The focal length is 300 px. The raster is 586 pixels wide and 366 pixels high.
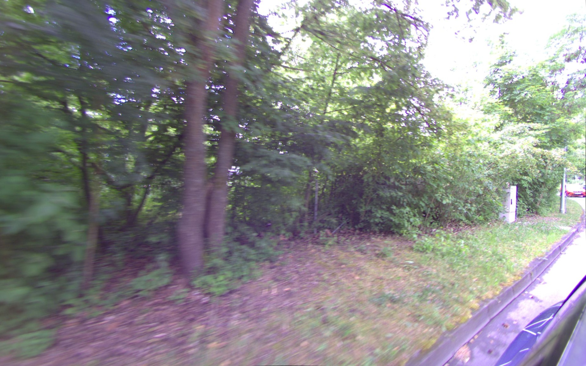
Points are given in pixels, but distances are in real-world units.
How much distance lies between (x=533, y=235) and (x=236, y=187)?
277 inches

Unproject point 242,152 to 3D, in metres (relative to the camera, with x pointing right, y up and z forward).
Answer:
(-0.58, 0.32, 3.76)

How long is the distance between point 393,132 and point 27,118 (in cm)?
623

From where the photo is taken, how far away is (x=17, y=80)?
86.5 inches

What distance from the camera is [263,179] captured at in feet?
20.7

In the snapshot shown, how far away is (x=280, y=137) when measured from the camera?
14.3ft

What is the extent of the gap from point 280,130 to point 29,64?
261 centimetres

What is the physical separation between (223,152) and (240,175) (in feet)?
2.26

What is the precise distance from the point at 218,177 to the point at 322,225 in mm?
3701

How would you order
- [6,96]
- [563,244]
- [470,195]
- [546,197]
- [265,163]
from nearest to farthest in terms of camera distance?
[6,96], [265,163], [563,244], [470,195], [546,197]

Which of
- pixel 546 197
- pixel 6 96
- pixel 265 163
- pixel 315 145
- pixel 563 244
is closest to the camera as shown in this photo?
pixel 6 96

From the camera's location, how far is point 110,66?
2.08 m

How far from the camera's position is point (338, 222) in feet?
22.6

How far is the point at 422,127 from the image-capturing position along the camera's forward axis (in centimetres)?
606

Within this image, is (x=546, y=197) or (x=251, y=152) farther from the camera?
(x=546, y=197)

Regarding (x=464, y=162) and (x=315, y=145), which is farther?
(x=464, y=162)

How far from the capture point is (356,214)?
7.06 meters

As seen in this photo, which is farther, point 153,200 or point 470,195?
point 470,195

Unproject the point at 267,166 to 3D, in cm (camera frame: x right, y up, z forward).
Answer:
(-25, 14, 349)

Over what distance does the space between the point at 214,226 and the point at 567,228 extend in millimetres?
9395

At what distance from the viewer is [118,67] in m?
2.11

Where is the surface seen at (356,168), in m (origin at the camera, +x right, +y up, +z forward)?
(1.72, 0.27, 7.78)

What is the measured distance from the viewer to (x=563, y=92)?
10.7 metres
